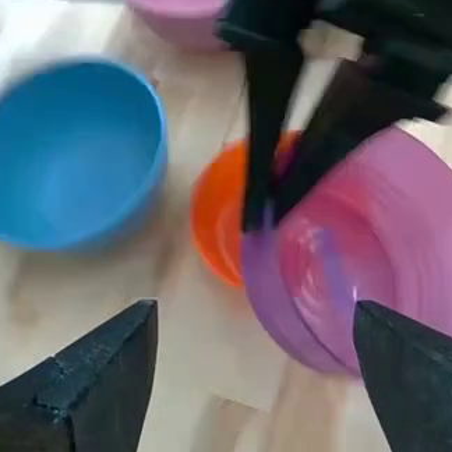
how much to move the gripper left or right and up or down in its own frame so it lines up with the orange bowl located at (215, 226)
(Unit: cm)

1.1 centimeters to the left / 4.9 centimeters down

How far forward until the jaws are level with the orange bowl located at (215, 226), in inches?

8.7 inches

